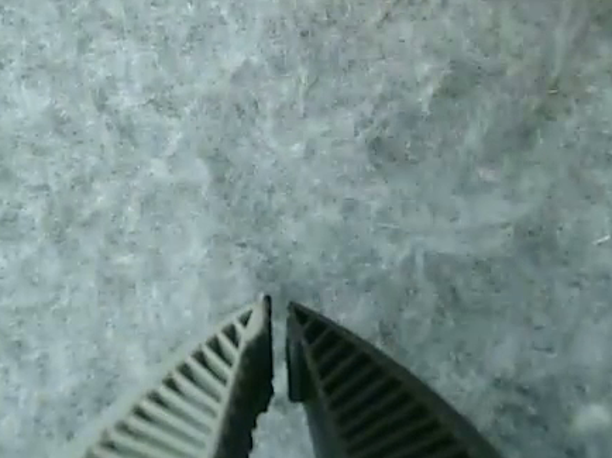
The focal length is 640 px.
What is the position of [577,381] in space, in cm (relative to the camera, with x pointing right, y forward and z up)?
(6.6, 15.3, -3.7)

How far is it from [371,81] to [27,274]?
0.104 metres

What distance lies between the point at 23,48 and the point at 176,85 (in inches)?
1.80

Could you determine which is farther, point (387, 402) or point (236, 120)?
point (236, 120)

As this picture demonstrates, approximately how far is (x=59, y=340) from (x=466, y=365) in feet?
0.337

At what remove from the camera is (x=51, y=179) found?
17.6 centimetres

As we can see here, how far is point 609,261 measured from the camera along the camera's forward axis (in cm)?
15.8

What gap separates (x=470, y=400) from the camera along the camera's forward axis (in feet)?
0.506

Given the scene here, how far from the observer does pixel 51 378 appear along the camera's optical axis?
0.541ft

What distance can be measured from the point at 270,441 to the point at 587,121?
0.376 feet

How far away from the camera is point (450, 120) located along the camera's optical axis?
0.170 metres

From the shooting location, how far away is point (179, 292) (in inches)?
6.56

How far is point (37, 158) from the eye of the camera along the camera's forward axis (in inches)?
6.98

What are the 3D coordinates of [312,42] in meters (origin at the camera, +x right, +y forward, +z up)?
(0.002, 0.178, 0.052)

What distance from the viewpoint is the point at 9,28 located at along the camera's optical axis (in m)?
0.186

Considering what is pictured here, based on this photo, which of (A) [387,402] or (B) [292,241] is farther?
(B) [292,241]

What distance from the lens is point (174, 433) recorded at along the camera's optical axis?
9.9 cm

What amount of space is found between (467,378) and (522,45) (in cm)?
8.9

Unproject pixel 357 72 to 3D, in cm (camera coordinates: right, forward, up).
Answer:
(1.4, 17.5, 4.3)

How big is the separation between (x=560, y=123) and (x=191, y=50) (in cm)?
10.2

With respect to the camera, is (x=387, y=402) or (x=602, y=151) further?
(x=602, y=151)
